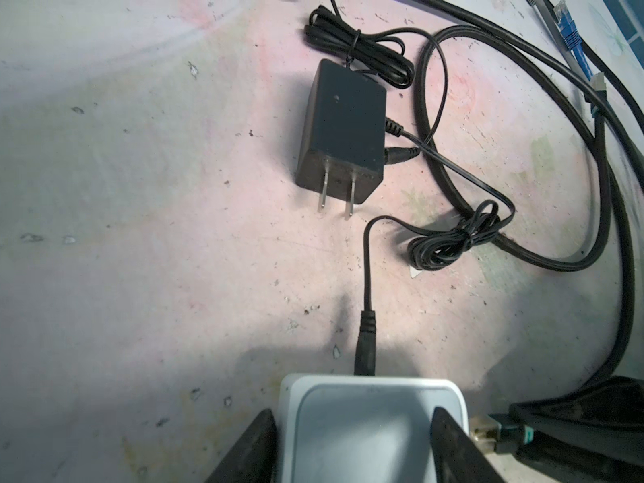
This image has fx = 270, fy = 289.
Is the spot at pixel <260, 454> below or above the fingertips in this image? Below
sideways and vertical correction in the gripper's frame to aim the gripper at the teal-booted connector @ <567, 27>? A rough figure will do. 23 centimetres right, 17 centimetres up
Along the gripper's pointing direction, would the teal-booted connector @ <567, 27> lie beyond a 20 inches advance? No
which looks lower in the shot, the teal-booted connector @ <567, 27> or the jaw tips The jaw tips
